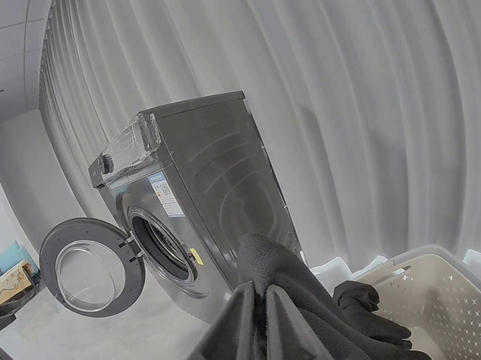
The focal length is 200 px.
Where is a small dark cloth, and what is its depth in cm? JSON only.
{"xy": [358, 299], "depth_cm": 33.9}
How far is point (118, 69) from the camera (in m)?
0.96
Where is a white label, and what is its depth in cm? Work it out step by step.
Pixel: (157, 179)
Edge pixels: (154, 173), (176, 217)
Apparent size = √((176 - 154)² + (217 - 173)²) = 49 px
Real size ≈ 10.9 cm
Depth = focal length × real size / apparent size = 200 × 10.9 / 49 = 44.5 cm
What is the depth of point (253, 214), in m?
0.61
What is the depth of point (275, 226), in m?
0.70
